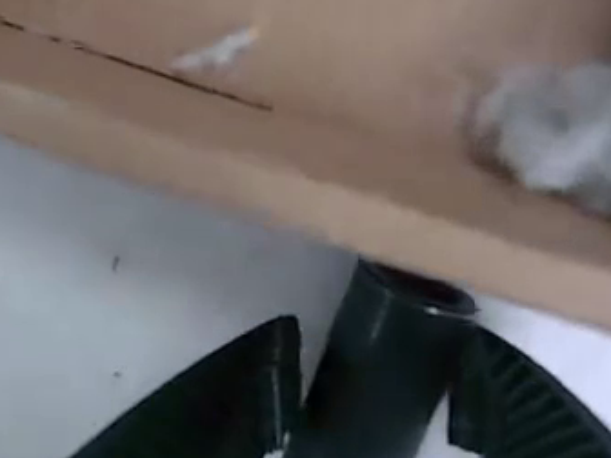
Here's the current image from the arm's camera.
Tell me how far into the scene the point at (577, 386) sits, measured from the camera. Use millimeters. About 130 mm
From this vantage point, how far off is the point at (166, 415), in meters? About 0.107 m
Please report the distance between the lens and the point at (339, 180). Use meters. About 0.087 m
